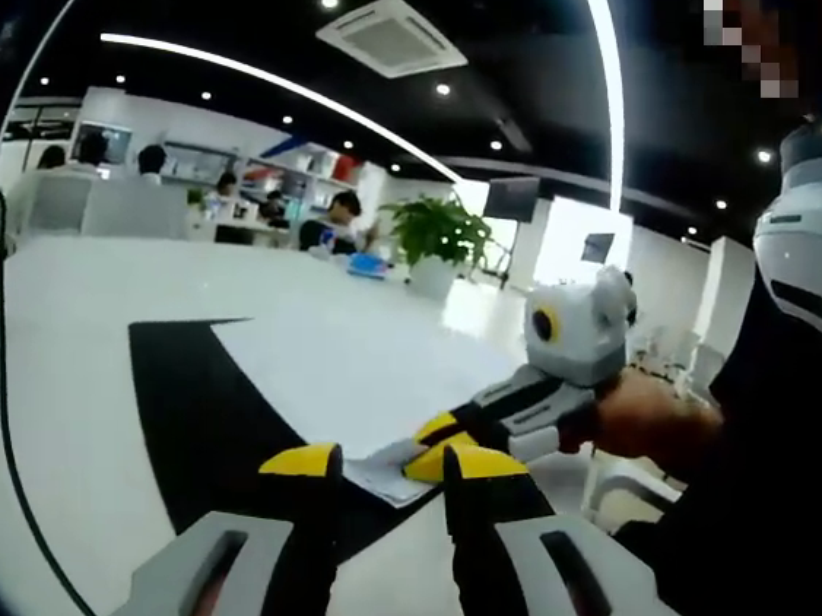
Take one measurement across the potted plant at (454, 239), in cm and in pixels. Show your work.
True size ≈ 26.0 cm
Endpoints: (406, 256), (490, 228)
Apparent size = sqrt((490 - 406)^2 + (256 - 228)^2) = 89 px
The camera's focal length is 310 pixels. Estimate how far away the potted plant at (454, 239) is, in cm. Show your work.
Depth = focal length * true size / apparent size = 310 * 26.0 / 89 = 90.6 cm
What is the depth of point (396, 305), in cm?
70.2
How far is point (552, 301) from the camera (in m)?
0.192
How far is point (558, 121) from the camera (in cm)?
285.9
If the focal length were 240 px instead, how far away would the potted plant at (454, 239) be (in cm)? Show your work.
Depth = focal length * true size / apparent size = 240 * 26.0 / 89 = 70.1 cm
